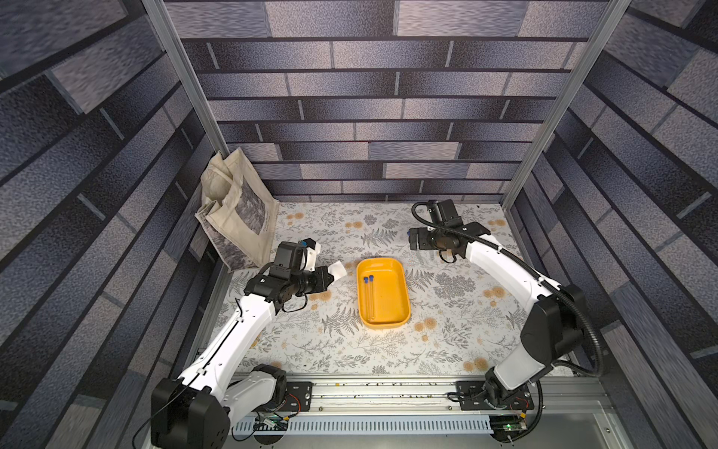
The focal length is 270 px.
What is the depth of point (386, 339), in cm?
85.7
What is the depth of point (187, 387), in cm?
40.4
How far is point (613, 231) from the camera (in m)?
0.73
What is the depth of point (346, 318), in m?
0.90
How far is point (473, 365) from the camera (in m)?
0.81
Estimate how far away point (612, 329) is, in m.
0.74
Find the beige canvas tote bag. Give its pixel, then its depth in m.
(238, 213), 0.922 m
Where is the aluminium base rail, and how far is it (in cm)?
(362, 399), 76.6 cm
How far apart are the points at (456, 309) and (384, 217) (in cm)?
47.4
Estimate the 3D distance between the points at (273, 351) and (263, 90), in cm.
83.8
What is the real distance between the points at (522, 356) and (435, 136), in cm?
77.9
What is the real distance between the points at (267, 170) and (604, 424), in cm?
135.3
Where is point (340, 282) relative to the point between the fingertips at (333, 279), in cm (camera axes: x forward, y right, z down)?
18.0, 0.7, 4.5
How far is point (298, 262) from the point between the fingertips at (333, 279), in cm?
18.8
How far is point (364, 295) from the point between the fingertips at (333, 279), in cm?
18.9
